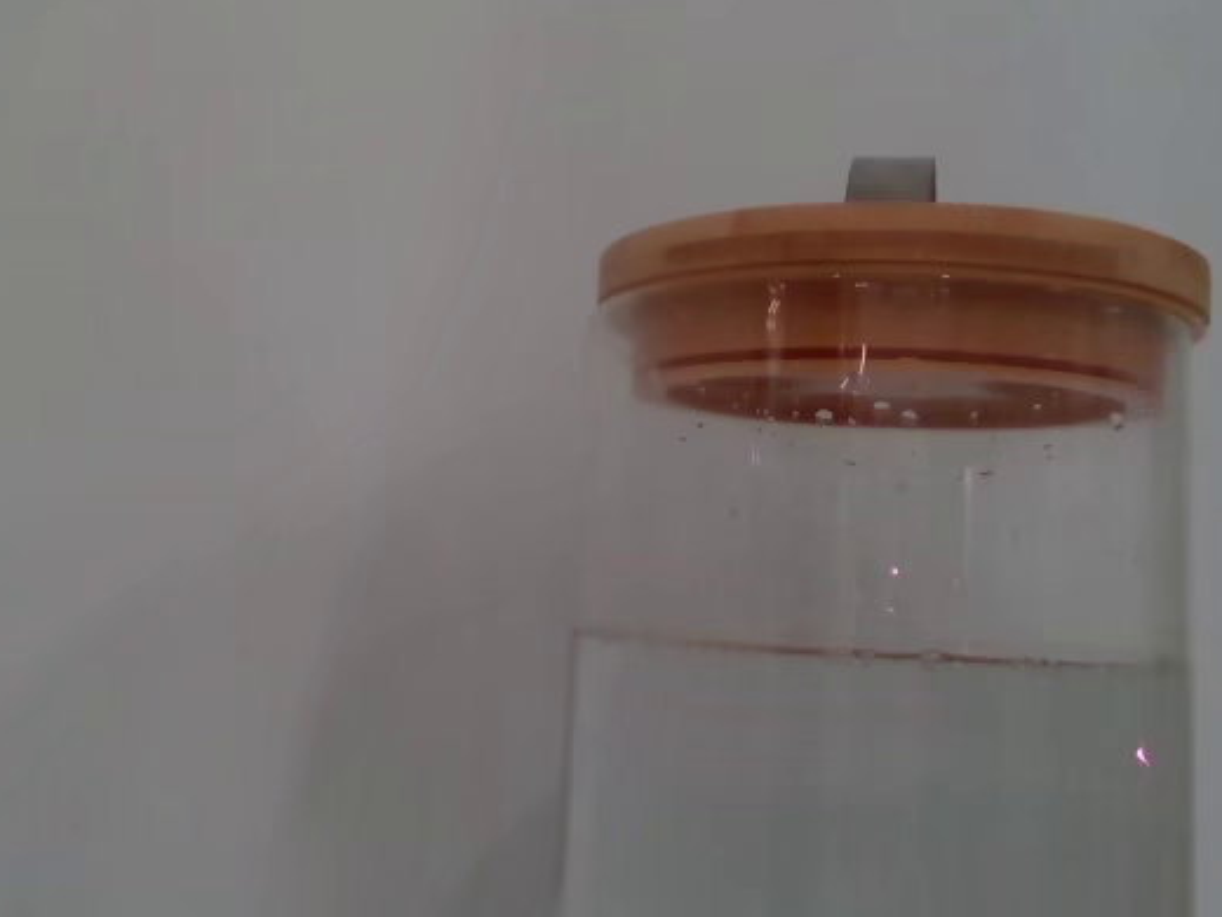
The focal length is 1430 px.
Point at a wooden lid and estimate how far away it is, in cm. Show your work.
Location: (1006, 245)
Edges: (615, 242), (1209, 277)
Size in the image = sqrt((1209 - 615)^2 + (277 - 242)^2) = 595 px
Real size ≈ 13.0 cm
Depth = focal length * real size / size in the image = 1430 * 13.0 / 595 = 31.2 cm
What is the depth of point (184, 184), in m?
0.425
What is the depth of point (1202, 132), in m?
0.493
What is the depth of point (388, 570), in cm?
41.3
